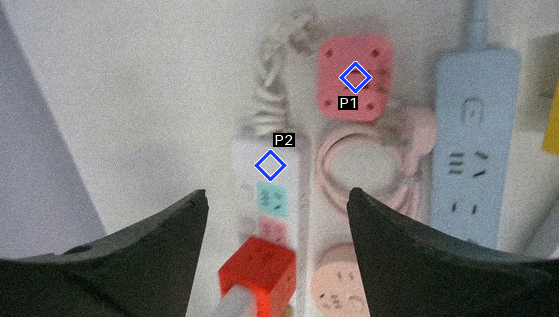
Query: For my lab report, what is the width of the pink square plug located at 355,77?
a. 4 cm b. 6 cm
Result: b. 6 cm
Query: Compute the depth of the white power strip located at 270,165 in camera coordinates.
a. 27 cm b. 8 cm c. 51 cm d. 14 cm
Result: a. 27 cm
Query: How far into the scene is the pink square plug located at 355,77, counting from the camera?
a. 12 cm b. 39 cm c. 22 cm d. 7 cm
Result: c. 22 cm
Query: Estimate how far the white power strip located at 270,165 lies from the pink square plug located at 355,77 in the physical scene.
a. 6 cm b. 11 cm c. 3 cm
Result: b. 11 cm
